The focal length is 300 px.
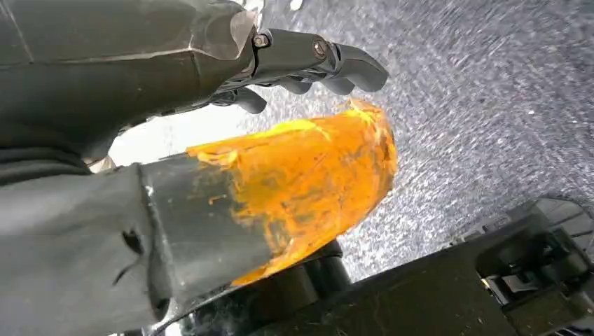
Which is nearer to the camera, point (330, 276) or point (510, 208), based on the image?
point (330, 276)

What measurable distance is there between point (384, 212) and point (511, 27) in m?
0.392

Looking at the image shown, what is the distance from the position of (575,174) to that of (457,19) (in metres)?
0.316

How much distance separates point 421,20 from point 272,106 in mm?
442

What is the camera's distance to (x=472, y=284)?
0.137m

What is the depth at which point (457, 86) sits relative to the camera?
0.530 metres

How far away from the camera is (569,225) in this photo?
0.419 meters

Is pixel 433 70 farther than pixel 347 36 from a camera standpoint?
No

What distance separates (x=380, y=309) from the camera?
4.83 inches

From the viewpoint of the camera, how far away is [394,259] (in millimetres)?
622

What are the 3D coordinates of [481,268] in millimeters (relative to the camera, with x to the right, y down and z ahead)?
(95, 52, 157)

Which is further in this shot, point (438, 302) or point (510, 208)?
point (510, 208)

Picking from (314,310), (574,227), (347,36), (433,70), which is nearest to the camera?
(314,310)

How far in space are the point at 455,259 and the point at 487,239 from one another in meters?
0.025

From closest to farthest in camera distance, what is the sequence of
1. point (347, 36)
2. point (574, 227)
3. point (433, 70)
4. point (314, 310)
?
point (314, 310) → point (574, 227) → point (433, 70) → point (347, 36)

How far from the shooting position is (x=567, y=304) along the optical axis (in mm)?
133

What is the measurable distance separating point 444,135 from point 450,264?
462mm

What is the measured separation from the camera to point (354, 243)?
2.271ft

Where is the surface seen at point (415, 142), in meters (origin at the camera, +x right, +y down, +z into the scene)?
(0.221, -0.053, 0.587)

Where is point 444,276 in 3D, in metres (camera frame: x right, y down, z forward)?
(0.065, 0.049, 0.136)

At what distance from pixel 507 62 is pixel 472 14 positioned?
0.109m

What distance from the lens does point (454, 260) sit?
0.462 feet

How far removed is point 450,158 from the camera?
0.541 meters
